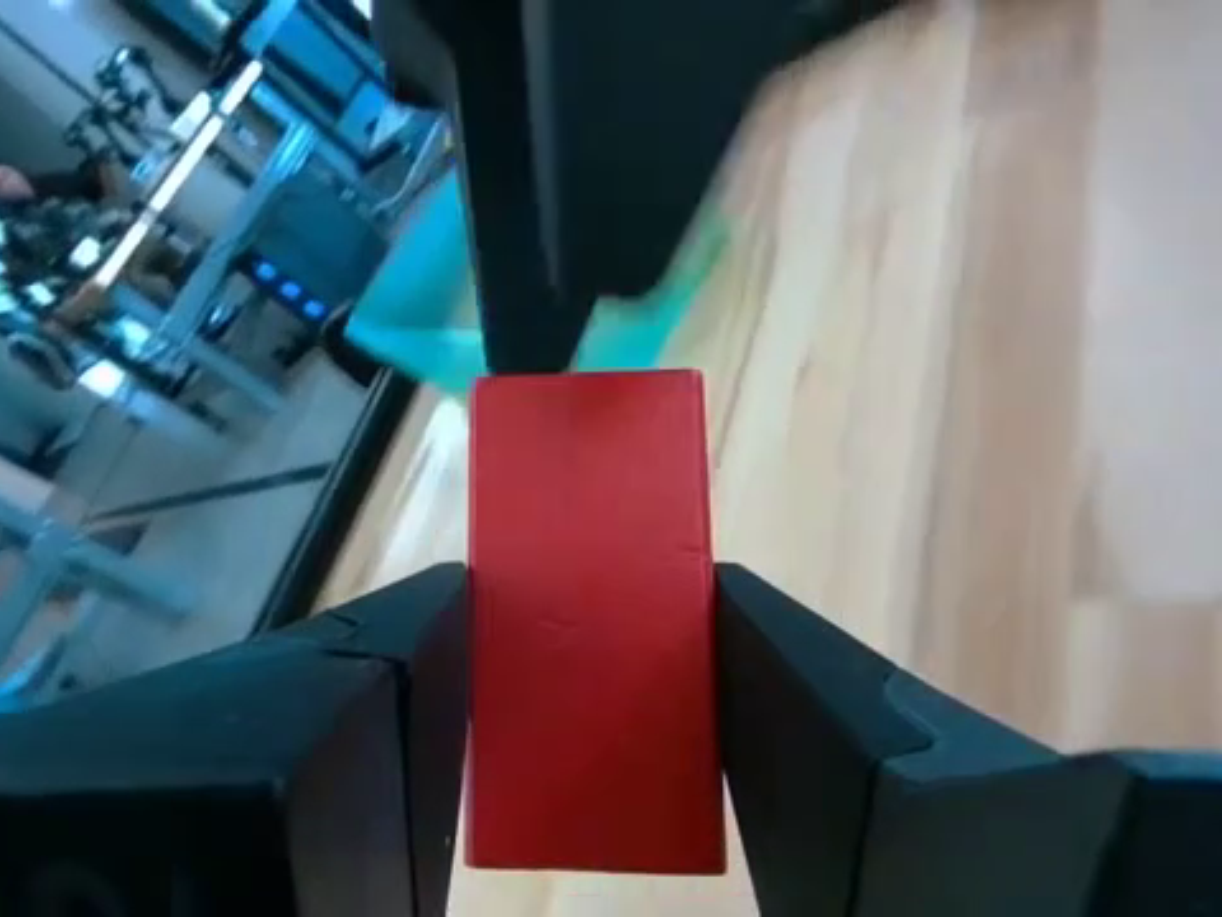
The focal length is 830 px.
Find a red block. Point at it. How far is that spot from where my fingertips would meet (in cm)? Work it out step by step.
Where the fingertips would meet: pixel (581, 611), depth ≈ 11.0 cm
Red block: pixel (594, 775), depth ≈ 9.4 cm
Ahead = object depth - fingertip depth = 9.4 - 11.0 = -1.6 cm
Right of the fingertips ≈ 0.0 cm
Down from the fingertips ≈ 1.6 cm
Total distance = √(ahead² + right² + down²) = √((-1.6)² + 0.0² + 1.6²) = 2.3 cm
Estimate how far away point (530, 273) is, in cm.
12.7
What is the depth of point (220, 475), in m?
3.518
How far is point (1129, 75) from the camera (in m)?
0.262
